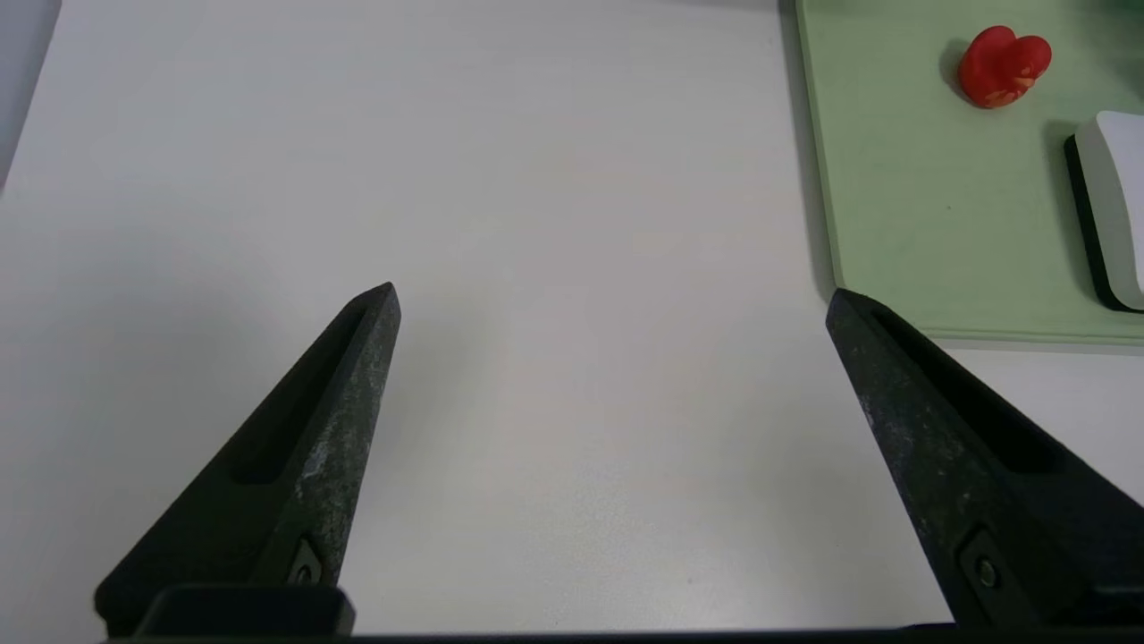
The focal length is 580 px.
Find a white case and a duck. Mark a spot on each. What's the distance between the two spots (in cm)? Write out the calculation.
White case: at (1114, 205), depth ≈ 33.6 cm
Duck: at (1004, 66), depth ≈ 35.1 cm
Difference across the image ≈ 10.3 cm
Depth difference = 35.1 − 33.6 = 1.5 cm
Straight-line distance = √(difference across the image² + depth difference²) = √(10.3² + 1.5²) = 10.4 cm
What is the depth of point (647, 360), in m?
0.295
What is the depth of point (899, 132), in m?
0.361
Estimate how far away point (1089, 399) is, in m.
0.325
